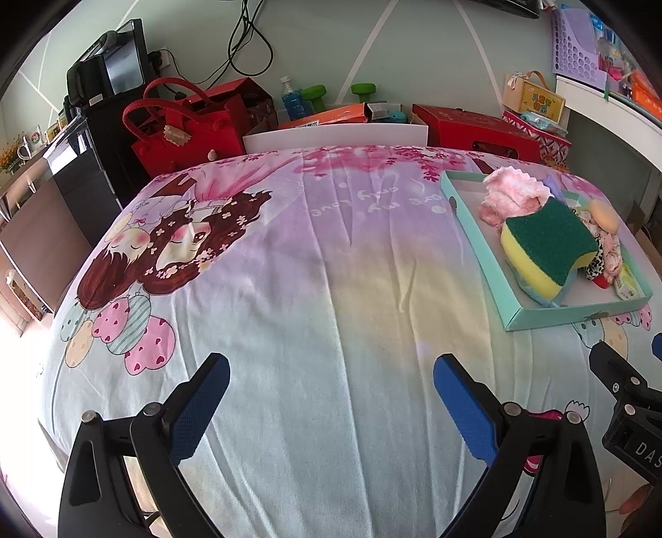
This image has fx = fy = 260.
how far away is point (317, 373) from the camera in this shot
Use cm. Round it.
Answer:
Close to 16 cm.
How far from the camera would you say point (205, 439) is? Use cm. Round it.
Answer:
About 13 cm from the camera.
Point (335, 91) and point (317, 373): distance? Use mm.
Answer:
801 mm or so.
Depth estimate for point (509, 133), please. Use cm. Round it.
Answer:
It's about 44 cm away.
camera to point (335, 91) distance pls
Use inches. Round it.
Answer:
24 in from the camera.
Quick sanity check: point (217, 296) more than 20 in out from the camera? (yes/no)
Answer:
no
